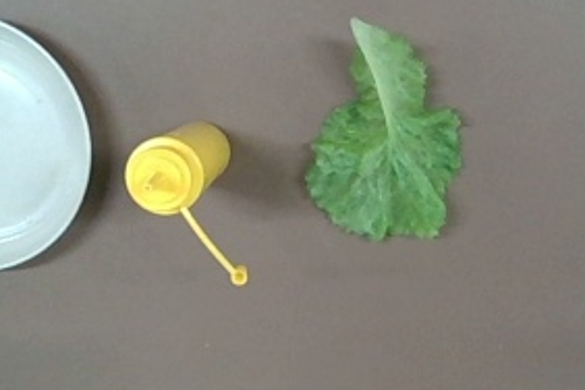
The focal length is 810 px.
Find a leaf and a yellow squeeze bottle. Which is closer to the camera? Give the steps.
Leaf: at (386, 160), depth ≈ 60.4 cm
Yellow squeeze bottle: at (171, 171), depth ≈ 47.8 cm
Compare the depths: 47.8 < 60.4
Closer to the camera: yellow squeeze bottle
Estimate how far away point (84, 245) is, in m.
0.644
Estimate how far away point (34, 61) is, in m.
0.604
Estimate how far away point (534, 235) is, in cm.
63.3
